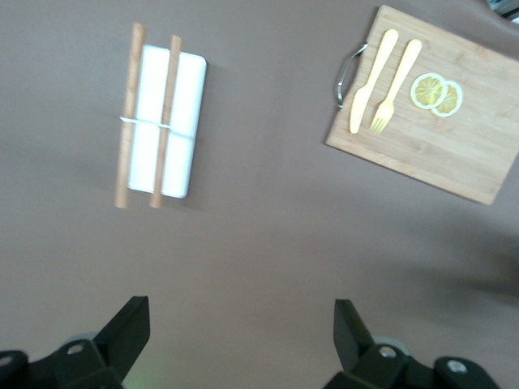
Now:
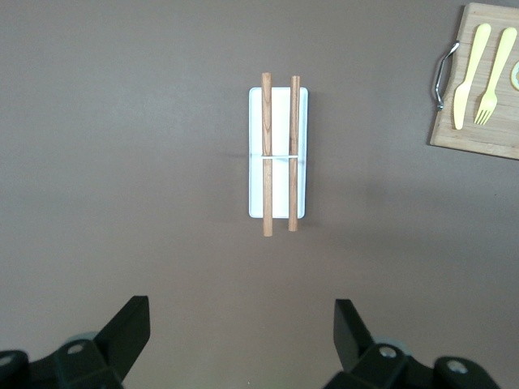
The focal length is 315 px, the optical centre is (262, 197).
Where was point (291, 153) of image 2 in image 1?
[163, 122]
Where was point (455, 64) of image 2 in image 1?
[360, 65]
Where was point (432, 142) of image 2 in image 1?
[327, 141]
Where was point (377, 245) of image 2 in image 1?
[258, 238]
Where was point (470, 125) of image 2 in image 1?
[365, 131]
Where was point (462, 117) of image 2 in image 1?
[359, 122]
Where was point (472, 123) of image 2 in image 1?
[367, 129]
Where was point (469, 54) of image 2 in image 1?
[375, 58]
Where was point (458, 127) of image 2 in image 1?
[353, 131]
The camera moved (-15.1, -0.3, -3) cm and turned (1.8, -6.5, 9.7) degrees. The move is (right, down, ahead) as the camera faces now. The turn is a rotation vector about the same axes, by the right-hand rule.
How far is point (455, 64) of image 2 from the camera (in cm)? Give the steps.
Same point in image 1: (360, 65)
Lens distortion: small
With the camera's turn undone = (360, 65) rotated by (-1.8, 6.5, -9.7) degrees = (375, 54)
Parallax in x = 375 − 455 = -80 px
Pixels from centre = 375 − 262 = 113 px
Depth = (focal length × move right − pixels from centre × move ahead) / parallax = (315 × (-15.1) − 113 × (-3)) / (-80) = (-4756.5 − (-339)) / (-80) = -4417.5 / (-80) = 55.2 cm
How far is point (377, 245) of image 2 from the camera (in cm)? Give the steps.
Same point in image 1: (258, 238)
Lens distortion: small
With the camera's turn undone = (258, 238) rotated by (-1.8, 6.5, -9.7) degrees = (302, 245)
Parallax in x = 302 − 377 = -75 px
Pixels from centre = 302 − 262 = 40 px
Depth = (focal length × move right − pixels from centre × move ahead) / parallax = (315 × (-15.1) − 40 × (-3)) / (-75) = (-4756.5 − (-120)) / (-75) = -4636.5 / (-75) = 61.8 cm
